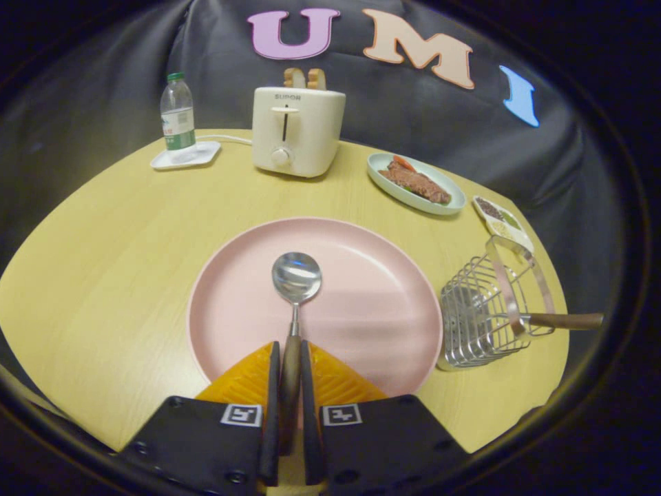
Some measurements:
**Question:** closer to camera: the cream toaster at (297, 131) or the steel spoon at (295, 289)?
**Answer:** steel spoon

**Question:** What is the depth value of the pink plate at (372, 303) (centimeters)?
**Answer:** 20.1

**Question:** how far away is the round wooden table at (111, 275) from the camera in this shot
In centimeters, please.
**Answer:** 15.8

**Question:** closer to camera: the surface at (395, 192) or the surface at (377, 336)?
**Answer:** surface at (377, 336)

